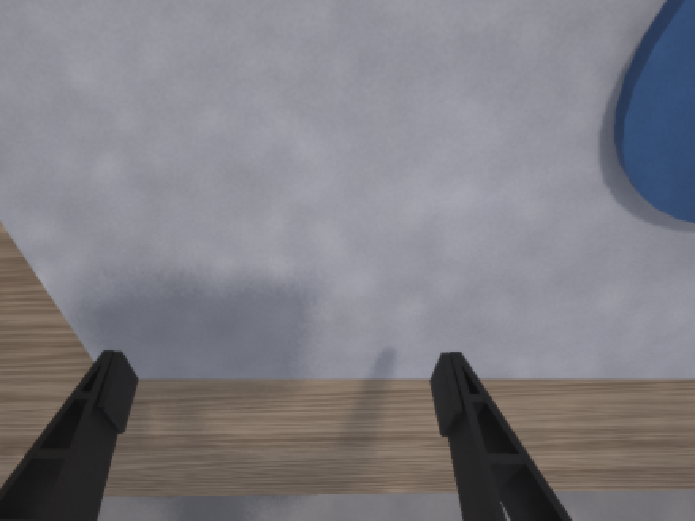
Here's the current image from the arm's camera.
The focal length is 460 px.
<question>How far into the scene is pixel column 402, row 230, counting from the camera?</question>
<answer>About 127 millimeters from the camera.</answer>
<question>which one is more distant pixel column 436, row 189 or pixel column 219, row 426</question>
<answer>Pixel column 219, row 426 is the farther one.</answer>
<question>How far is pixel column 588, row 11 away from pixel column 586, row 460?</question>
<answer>Looks like 263 millimeters.</answer>
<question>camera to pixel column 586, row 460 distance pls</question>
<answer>I'd say 281 millimeters.</answer>
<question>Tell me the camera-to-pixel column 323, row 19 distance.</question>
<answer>83 millimeters.</answer>
